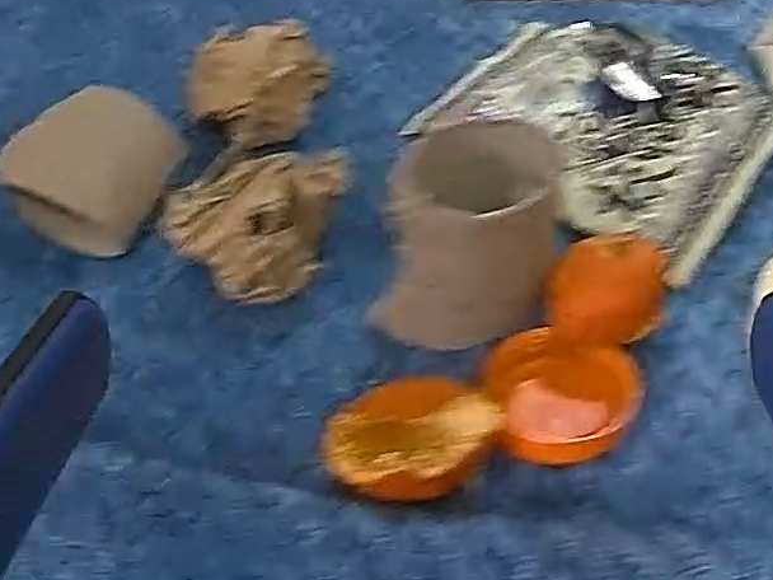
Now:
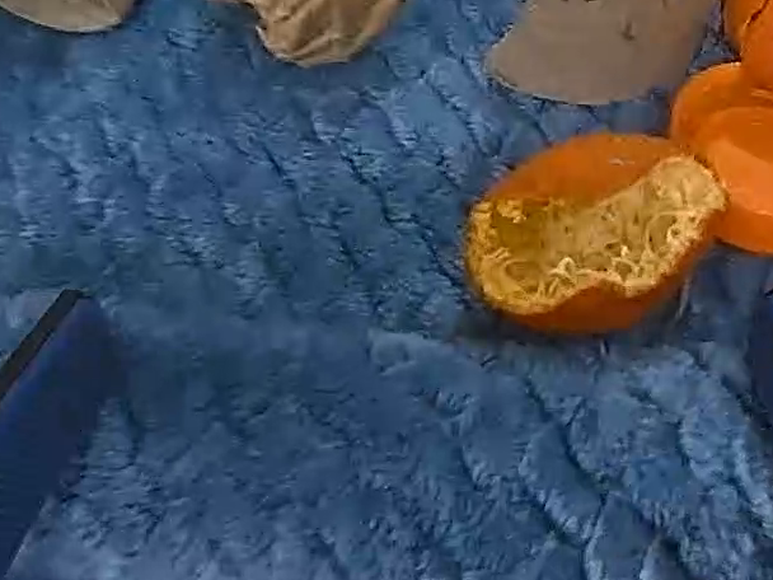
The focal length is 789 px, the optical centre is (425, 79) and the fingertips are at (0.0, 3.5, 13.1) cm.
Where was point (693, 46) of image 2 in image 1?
[517, 315]
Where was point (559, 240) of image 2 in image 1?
[383, 441]
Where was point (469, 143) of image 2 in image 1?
[352, 369]
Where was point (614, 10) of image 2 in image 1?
[453, 294]
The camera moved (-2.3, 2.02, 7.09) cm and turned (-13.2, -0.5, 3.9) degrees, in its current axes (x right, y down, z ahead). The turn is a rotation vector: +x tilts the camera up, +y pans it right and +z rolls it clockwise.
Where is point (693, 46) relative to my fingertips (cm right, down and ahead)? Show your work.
Match in image 1: (517, 315)
Lens distortion: small
With the camera's turn undone = (517, 315) rotated by (13.2, 0.5, -3.9) degrees = (529, 120)
Parallax in x = 529 − 693 = -164 px
Pixels from centre = 529 − 425 = 104 px
Depth = (focal length × move right − pixels from centre × move ahead) ÷ parallax = (789 × (-2.3) − 104 × 7.09) ÷ (-164) = (-1814.7 − 737.36) ÷ (-164) = -2552.06 ÷ (-164) = 15.6 cm
Right of the camera ≈ 5.5 cm
Down from the camera ≈ -0.7 cm
From the fingertips = (right, down, depth) − fingertips = (5.5, -0.7, 15.6) − (0.0, 3.5, 13.1) = (5.5, -4.2, 2.5) cm
Between the fingers? no
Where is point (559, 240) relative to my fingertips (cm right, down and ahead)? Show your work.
Match in image 1: (383, 441)
Lens distortion: significant, but it mostly cancels in the depth
With the camera's turn undone = (383, 441) rotated by (13.2, 0.5, -3.9) degrees = (410, 240)
Parallax in x = 410 − 559 = -149 px
Pixels from centre = 410 − 425 = -15 px
Depth = (focal length × move right − pixels from centre × move ahead) ÷ parallax = (789 × (-2.3) − (-15) × 7.09) ÷ (-149) = (-1814.7 − (-106.35)) ÷ (-149) = -1708.35 ÷ (-149) = 11.5 cm
Right of the camera = (x − centre x) × depth ÷ focal length = (559 − 425) × 11.5 ÷ 789 = 2.0 cm
Down from the camera = (y − centre y) × depth ÷ focal length = (240 − 79) × 11.5 ÷ 789 = 2.3 cm
From the fingertips = (right, down, depth) − fingertips = (2.0, 2.3, 11.5) − (0.0, 3.5, 13.1) = (2.0, -1.2, -1.6) cm
Between the fingers? maybe
